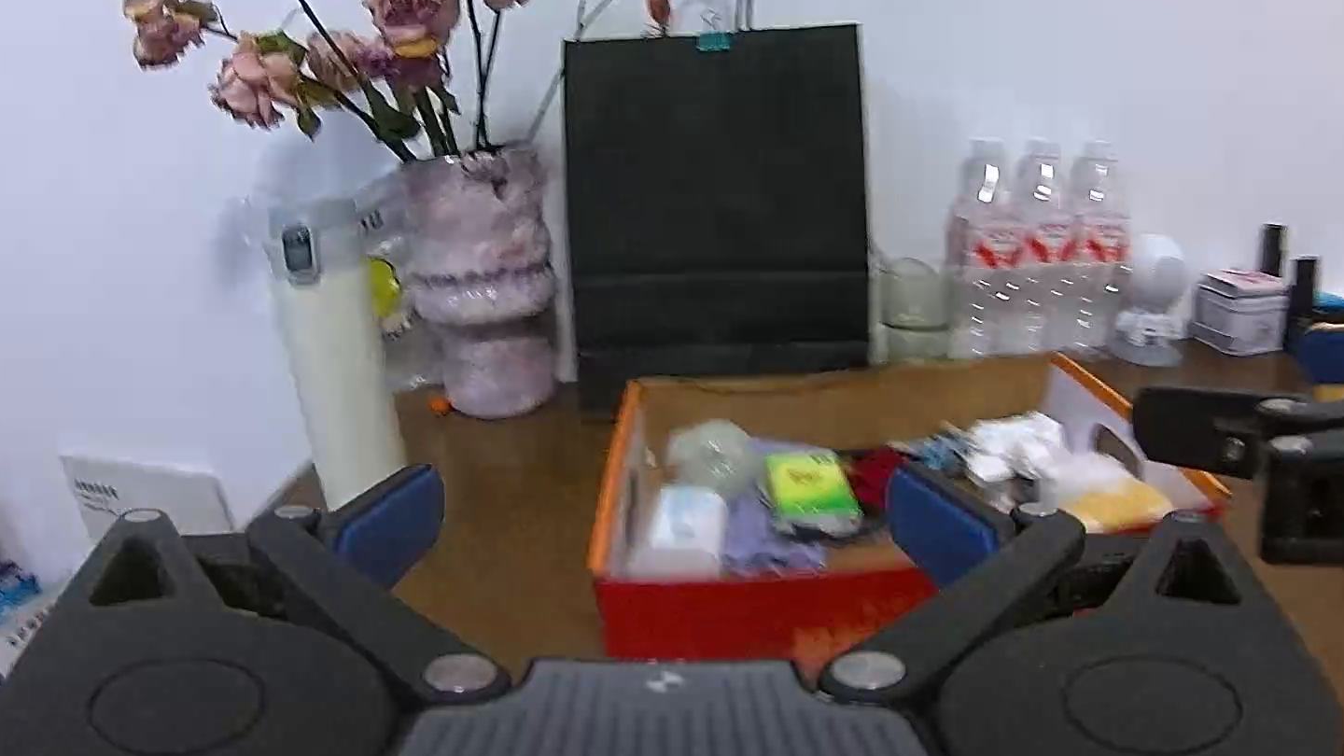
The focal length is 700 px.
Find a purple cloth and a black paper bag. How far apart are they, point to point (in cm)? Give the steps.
Purple cloth: at (763, 534), depth ≈ 39.7 cm
Black paper bag: at (718, 231), depth ≈ 56.8 cm
Difference across the image ≈ 19.6 cm
Depth difference = 56.8 − 39.7 = 17.1 cm
Distance = √(difference across the image² + depth difference²) = √(19.6² + 17.1²) = 26.0 cm
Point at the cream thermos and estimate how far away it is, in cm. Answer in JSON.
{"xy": [332, 364], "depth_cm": 37.9}
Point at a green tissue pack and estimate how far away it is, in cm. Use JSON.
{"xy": [808, 484], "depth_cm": 41.6}
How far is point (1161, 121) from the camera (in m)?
0.603
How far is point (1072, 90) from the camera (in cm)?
60.6
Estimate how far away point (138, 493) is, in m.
0.836
